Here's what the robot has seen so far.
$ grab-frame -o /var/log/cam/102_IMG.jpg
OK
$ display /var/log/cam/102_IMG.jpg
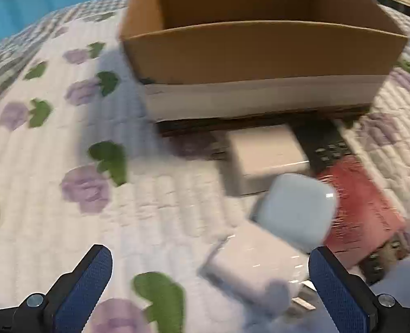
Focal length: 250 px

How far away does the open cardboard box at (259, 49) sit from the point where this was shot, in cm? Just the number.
14.4
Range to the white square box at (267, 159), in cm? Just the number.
17.5
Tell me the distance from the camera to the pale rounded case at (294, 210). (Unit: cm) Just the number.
14.7
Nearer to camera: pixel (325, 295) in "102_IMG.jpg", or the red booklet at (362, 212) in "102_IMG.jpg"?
pixel (325, 295) in "102_IMG.jpg"
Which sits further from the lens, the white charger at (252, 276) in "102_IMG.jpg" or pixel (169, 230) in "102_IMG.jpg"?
pixel (169, 230) in "102_IMG.jpg"
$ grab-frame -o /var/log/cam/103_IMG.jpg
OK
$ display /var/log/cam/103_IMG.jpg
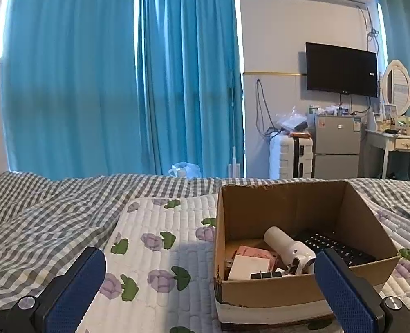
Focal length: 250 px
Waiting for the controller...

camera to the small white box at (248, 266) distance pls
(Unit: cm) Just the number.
31.9
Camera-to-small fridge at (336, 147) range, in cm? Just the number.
173.8
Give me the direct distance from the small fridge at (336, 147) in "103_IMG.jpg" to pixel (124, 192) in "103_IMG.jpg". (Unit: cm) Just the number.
168.6
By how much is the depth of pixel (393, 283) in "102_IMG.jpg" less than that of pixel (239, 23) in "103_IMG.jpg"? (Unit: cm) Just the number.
189.4
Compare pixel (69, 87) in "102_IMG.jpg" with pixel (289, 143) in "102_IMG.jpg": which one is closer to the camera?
pixel (289, 143) in "102_IMG.jpg"
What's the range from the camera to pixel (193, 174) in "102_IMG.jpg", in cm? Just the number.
19.5
